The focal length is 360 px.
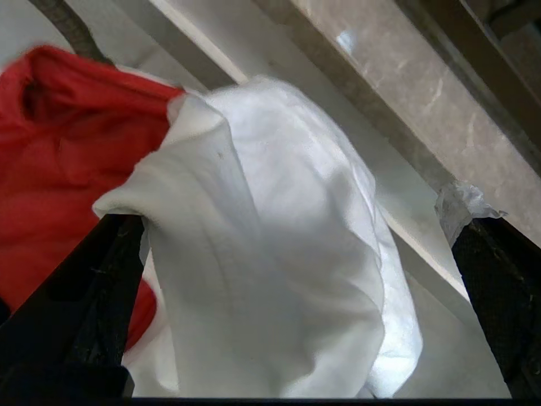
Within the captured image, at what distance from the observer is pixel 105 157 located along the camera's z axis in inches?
7.41

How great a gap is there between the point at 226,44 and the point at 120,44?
16.5 cm

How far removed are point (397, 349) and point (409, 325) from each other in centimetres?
1.7

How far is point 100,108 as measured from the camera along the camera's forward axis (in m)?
0.200

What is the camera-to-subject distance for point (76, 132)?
7.61 inches

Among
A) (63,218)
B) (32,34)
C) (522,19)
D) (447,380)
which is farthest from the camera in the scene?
(447,380)

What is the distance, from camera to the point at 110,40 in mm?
522

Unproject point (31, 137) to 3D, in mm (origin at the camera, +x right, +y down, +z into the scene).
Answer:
(-125, -34, 189)

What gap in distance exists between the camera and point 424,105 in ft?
1.206

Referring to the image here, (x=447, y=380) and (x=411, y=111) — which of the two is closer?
(x=411, y=111)

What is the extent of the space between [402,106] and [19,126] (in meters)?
0.316

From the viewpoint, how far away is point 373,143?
0.458 metres

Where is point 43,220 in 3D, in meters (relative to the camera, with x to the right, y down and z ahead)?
(-0.112, 0.008, 0.178)

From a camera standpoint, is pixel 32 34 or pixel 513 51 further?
pixel 32 34

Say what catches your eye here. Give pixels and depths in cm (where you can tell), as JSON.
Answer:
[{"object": "white garment", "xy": [268, 254]}, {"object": "red cloth", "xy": [49, 170], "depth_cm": 18.5}]

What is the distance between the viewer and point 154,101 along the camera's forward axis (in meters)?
0.206

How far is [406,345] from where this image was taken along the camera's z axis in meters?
0.229

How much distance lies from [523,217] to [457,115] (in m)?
0.149
